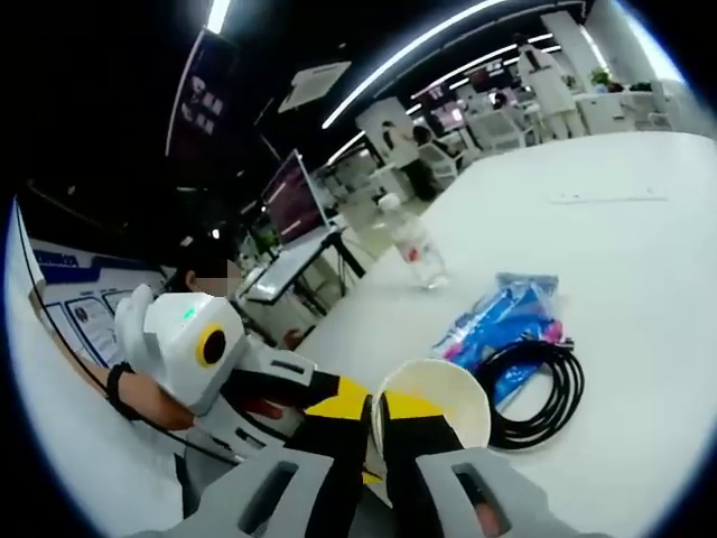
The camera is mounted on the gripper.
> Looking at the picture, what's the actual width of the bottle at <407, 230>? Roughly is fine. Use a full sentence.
The breadth of the bottle at <407, 230> is about 0.05 m.
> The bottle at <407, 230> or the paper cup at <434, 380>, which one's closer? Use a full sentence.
Of the paper cup at <434, 380> and the bottle at <407, 230>, the camera is closer to the paper cup.
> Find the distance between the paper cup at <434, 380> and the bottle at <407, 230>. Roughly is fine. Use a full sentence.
The distance of the paper cup at <434, 380> from the bottle at <407, 230> is about 0.29 m.
